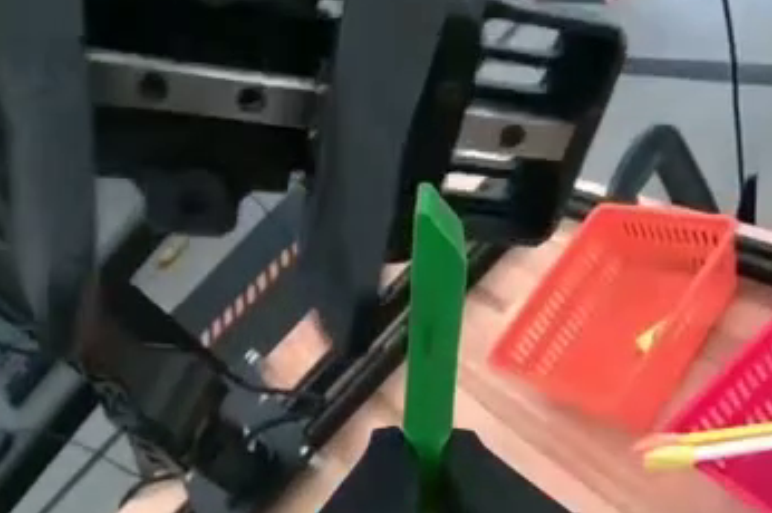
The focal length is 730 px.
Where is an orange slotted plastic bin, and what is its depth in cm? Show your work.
Position in the image: (603, 337)
Edge pixels: (560, 259), (699, 347)
Size in pixels = sqrt((699 - 560)^2 + (347 - 259)^2) = 165 px
Actual size ≈ 11.6 cm
Depth = focal length * actual size / size in pixels = 730 * 11.6 / 165 = 51.3 cm
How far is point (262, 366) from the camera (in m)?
0.770
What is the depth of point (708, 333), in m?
0.480
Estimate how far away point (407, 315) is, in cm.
67.8
